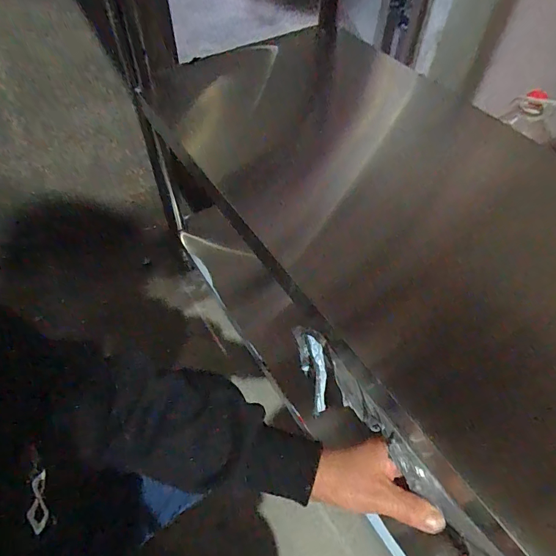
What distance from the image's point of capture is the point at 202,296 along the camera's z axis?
3.017 ft

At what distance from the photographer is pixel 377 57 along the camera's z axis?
46.11 inches

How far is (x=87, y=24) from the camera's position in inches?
23.57

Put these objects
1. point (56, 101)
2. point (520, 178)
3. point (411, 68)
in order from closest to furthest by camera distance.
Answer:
point (520, 178), point (56, 101), point (411, 68)

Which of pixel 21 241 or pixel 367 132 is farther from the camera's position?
pixel 367 132

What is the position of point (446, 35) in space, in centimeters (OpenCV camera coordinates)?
(42.4, -61.3, 103.5)

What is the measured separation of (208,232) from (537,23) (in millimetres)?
956

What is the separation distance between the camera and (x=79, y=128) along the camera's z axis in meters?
0.787

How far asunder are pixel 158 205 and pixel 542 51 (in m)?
1.043

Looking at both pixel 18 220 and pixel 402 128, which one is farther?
pixel 402 128

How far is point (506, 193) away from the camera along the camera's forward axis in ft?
2.163

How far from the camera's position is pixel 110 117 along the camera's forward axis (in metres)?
0.781

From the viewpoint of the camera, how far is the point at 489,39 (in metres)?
1.043

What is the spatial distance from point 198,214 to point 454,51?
795 millimetres

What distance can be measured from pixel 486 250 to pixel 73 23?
30.13 inches

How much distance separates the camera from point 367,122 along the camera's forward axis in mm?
1300

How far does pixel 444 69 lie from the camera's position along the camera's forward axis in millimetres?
1113

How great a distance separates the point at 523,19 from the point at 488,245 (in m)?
0.689

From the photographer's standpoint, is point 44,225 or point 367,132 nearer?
point 44,225

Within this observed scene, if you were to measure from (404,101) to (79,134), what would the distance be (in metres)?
0.896

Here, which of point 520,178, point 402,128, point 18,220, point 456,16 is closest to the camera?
point 520,178

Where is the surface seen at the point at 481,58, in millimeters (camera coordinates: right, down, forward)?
(533, -575, 1074)

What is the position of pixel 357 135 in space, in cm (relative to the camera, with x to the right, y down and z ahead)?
(26.2, -47.3, 134.6)
